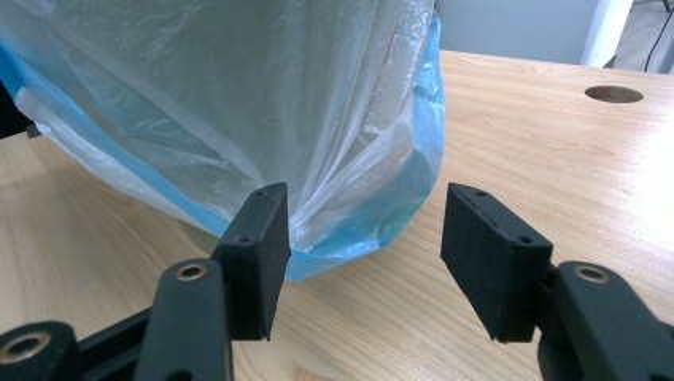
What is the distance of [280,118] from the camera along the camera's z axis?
14.1cm

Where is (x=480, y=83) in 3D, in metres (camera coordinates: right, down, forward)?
(0.178, -0.131, 0.423)

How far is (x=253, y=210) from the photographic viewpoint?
87 millimetres

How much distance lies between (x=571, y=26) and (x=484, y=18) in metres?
0.369

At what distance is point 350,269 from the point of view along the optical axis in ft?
0.685

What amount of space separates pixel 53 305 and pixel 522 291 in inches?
10.01

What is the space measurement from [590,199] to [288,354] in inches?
8.71

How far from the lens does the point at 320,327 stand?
17.8 cm

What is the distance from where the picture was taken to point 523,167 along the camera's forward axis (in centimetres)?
27.2

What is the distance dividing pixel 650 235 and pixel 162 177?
272mm

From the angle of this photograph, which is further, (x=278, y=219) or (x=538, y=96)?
(x=538, y=96)

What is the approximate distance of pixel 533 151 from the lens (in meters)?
0.289

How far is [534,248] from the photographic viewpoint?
0.071 metres

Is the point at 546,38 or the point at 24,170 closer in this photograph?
the point at 24,170

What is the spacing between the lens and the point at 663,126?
0.983 feet

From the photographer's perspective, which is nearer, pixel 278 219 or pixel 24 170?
pixel 278 219

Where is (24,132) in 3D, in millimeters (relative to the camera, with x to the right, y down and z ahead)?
(-412, -76, 454)
